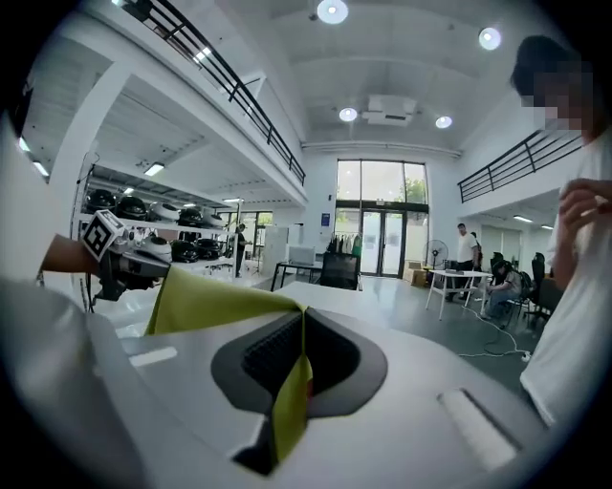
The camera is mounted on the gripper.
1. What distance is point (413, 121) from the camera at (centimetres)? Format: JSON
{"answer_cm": 346.5}
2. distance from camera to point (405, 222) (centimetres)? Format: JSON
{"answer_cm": 442.4}
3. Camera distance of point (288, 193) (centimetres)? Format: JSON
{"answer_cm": 364.8}
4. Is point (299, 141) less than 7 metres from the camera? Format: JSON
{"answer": true}
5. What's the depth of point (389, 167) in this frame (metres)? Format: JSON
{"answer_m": 4.604}
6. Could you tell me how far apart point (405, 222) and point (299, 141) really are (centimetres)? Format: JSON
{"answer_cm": 474.9}
